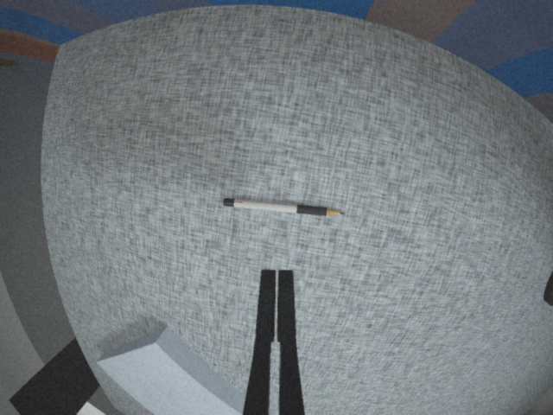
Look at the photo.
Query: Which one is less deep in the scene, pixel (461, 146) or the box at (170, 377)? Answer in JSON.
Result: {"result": "pixel (461, 146)"}
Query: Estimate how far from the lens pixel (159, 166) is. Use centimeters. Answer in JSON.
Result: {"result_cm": 21}
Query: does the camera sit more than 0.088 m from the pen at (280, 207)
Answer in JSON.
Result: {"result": true}
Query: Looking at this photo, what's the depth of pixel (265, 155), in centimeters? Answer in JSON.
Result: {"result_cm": 19}
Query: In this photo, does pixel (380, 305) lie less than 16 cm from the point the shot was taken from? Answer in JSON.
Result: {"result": false}
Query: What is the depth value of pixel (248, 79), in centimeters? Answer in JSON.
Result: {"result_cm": 18}
